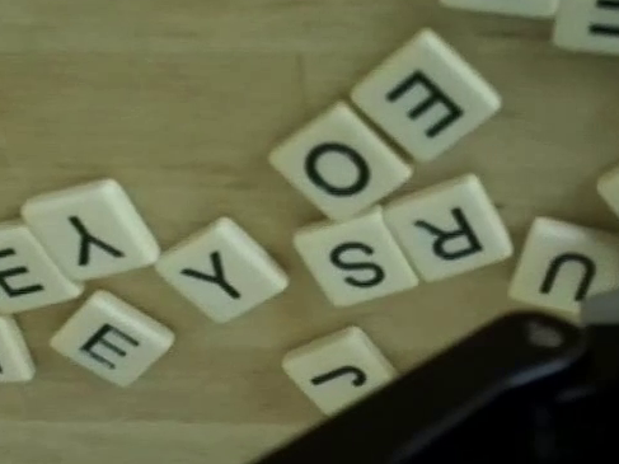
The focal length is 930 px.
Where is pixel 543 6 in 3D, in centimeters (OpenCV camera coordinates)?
(3.6, -3.5, 13.9)

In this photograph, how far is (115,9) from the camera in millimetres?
160

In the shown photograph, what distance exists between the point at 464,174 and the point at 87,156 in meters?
0.07

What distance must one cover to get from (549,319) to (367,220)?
0.191 feet

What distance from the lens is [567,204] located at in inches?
6.55

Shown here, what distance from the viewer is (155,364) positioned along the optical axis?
0.21 m

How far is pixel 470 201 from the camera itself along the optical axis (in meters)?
0.17

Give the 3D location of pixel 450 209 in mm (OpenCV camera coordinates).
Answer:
(25, -4, 167)

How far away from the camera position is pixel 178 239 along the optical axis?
0.19 meters

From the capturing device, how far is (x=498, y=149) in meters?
0.16

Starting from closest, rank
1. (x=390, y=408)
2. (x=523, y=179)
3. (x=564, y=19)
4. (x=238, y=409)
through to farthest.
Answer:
(x=390, y=408), (x=564, y=19), (x=523, y=179), (x=238, y=409)

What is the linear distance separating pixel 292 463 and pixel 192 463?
13.8 centimetres

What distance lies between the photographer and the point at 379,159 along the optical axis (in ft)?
0.54

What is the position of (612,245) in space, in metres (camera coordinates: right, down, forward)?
(0.056, 0.003, 0.167)

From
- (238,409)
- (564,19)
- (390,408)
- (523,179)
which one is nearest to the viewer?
(390,408)

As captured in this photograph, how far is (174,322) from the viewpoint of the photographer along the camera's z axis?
20.3 centimetres

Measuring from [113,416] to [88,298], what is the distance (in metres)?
0.04

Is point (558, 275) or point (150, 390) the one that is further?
point (150, 390)

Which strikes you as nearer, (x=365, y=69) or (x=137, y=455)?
(x=365, y=69)

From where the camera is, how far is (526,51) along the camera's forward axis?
14.9cm

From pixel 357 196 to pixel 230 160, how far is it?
0.079 ft

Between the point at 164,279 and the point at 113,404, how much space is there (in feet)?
0.14

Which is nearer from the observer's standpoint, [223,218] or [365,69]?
[365,69]
